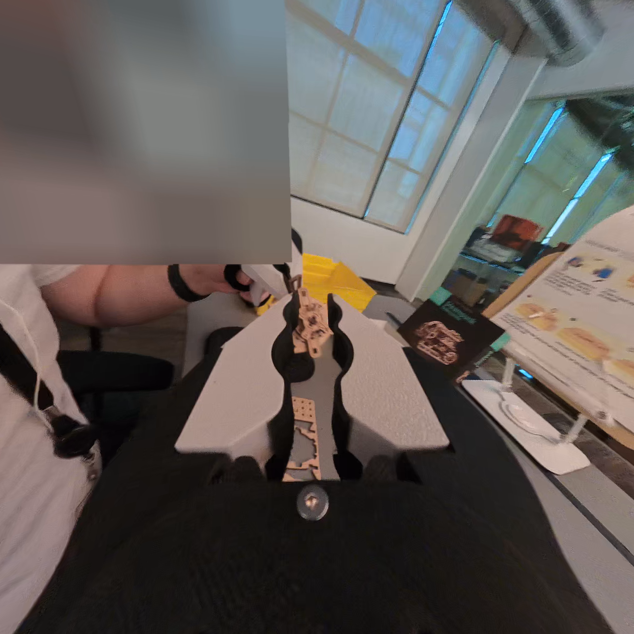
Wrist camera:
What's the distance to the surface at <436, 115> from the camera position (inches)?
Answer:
118.8in
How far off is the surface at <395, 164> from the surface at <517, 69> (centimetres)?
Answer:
147.5cm
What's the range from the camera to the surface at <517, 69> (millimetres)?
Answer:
2802mm
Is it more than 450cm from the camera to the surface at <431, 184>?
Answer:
no
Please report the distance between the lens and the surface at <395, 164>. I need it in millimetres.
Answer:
3152mm
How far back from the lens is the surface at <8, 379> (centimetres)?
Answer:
22.6cm
